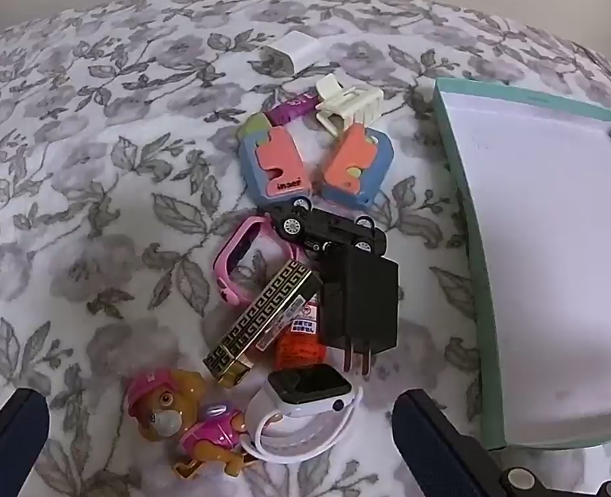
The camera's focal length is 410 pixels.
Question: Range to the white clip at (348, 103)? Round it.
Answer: 31 centimetres from the camera.

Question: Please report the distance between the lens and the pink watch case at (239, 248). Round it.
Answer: Maybe 26 centimetres.

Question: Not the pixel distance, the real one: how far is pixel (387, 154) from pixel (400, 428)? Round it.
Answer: I'd say 23 centimetres.

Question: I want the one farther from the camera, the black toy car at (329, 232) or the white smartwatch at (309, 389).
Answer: The black toy car, by depth.

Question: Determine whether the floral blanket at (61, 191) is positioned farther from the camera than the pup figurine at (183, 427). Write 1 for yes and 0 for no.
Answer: 1

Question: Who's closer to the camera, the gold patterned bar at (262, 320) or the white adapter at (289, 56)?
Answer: Looks like the gold patterned bar.

